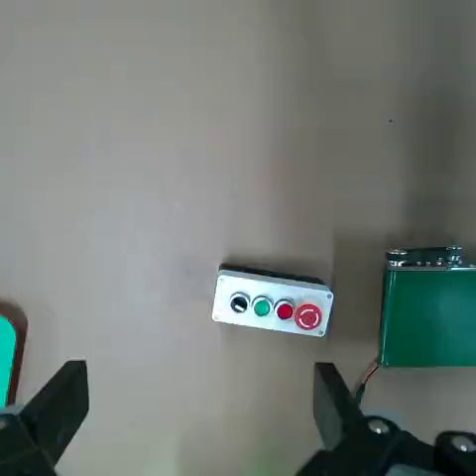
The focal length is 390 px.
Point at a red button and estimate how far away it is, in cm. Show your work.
Pixel: (308, 314)
Edges: (295, 314), (320, 320)
Span in the image = √((320 - 295)² + (320 - 314)²) = 26 px
Physical span ≈ 3.7 cm
Depth = focal length · physical span / span in the image = 390 · 3.7 / 26 = 55.5 cm
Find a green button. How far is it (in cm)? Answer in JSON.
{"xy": [263, 306], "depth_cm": 55.2}
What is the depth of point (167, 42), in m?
0.554
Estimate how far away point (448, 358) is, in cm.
57.7
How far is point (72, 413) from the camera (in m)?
0.130
